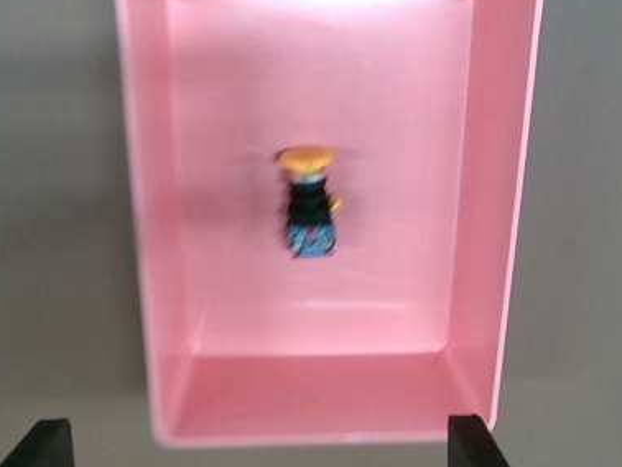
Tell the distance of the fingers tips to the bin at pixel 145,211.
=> About 273 mm from the bin at pixel 145,211.
